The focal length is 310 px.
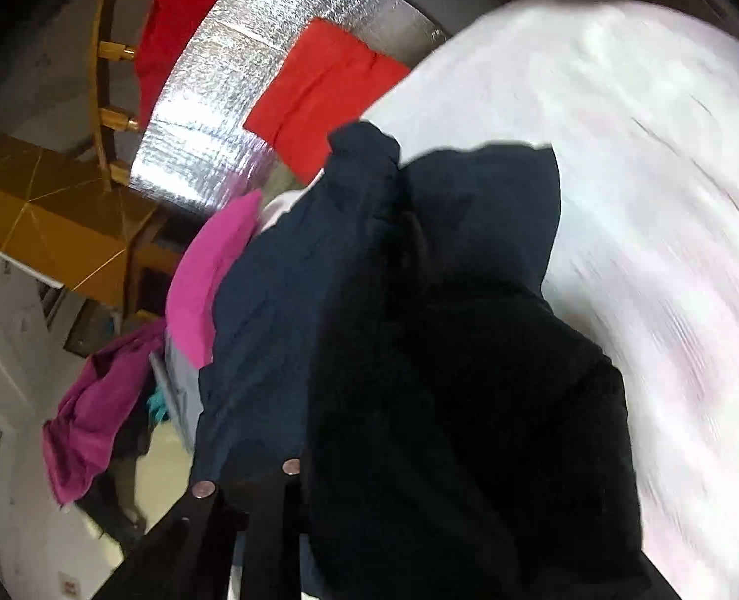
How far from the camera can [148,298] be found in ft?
3.09

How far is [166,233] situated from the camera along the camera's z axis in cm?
90.3

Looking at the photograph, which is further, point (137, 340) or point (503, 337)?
point (137, 340)

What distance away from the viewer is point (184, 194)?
902mm

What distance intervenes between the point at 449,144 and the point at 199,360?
1.962 feet

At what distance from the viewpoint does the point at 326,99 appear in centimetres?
61.6

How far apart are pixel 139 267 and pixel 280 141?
2.101 ft

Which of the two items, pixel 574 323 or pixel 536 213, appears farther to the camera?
pixel 536 213

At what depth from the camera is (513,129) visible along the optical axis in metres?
0.19

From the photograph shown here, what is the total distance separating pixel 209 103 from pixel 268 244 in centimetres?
78.5

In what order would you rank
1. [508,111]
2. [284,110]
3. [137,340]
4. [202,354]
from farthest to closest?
[137,340] → [284,110] → [202,354] → [508,111]

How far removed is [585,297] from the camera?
0.11 meters

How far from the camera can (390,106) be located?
44.5 centimetres

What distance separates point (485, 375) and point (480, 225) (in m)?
0.08

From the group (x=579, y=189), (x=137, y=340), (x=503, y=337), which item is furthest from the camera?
(x=137, y=340)

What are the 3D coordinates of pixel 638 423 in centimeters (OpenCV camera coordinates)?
(9.7, 4.2, 7.1)

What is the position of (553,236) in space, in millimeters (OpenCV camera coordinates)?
(92, -34, 132)

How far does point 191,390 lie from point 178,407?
88 millimetres

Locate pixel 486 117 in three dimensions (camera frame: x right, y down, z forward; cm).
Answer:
(10.0, -16.5, 22.1)

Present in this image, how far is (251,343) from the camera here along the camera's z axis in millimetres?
239

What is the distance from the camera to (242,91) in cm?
69.6

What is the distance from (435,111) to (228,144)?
0.79 m

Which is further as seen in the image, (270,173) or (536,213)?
(270,173)
